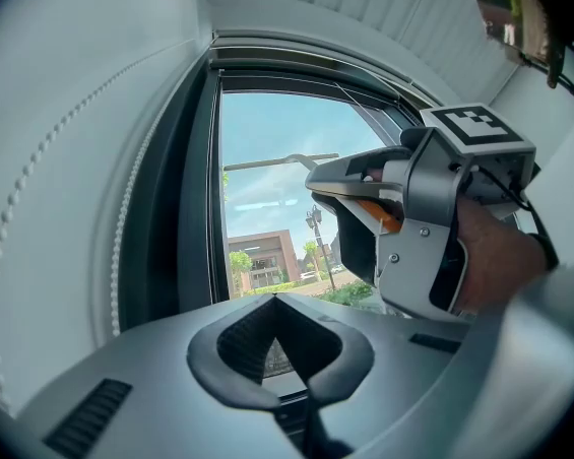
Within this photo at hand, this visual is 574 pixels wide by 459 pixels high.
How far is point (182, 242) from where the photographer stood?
12.1cm

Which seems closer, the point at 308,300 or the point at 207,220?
the point at 308,300

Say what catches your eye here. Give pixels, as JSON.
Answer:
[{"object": "crossbar", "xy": [277, 161]}]

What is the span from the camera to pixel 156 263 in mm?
101

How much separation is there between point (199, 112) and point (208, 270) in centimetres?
26.1

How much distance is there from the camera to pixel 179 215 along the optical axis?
130mm

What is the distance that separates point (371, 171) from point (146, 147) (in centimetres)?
21.8

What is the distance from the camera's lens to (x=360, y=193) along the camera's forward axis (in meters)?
0.12

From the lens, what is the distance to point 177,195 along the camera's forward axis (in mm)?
137

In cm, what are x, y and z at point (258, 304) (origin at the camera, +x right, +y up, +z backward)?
(-1.7, -4.6, -8.9)

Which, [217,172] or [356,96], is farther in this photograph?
[356,96]

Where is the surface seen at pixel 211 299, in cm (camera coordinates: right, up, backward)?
(-6.3, -6.1, -11.7)

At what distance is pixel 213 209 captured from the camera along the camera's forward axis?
0.17 meters

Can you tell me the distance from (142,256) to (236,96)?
0.59 m

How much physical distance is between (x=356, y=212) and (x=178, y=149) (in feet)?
0.70

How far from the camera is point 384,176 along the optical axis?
0.10m

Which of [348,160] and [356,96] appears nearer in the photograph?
[348,160]

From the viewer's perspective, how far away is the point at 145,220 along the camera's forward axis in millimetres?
99
